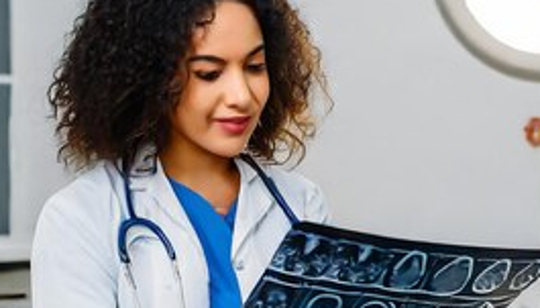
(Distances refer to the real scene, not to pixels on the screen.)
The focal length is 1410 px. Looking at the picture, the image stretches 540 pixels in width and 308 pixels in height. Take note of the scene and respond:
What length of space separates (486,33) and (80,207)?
3.65 feet

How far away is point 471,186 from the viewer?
3137mm

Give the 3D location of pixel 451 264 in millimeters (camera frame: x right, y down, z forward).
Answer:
(167, 101, 1284)

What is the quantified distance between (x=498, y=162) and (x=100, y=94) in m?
1.58

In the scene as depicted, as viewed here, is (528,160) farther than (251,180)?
Yes

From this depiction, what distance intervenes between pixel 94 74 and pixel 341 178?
1.70 metres

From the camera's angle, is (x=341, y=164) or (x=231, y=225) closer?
(x=231, y=225)

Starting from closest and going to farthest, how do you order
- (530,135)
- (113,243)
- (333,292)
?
(333,292) < (113,243) < (530,135)

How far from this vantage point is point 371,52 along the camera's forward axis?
3.30 metres

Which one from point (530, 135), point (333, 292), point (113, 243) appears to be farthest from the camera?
point (530, 135)

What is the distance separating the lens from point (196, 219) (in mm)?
1662

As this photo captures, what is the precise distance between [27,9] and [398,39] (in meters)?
1.13

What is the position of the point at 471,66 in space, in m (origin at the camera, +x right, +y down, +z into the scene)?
(0.45, -0.20, 3.14)

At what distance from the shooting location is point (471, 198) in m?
3.13

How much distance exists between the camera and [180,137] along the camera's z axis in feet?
5.51

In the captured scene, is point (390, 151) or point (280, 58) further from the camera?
point (390, 151)

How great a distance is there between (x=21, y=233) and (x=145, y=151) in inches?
87.4

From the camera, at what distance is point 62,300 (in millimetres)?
1525

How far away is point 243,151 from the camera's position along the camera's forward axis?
5.81ft

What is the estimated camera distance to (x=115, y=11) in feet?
5.67

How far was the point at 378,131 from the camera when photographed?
3303mm

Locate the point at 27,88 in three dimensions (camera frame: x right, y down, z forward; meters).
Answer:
(-0.65, -0.18, 3.85)

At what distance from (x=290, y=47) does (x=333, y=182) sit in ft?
5.30
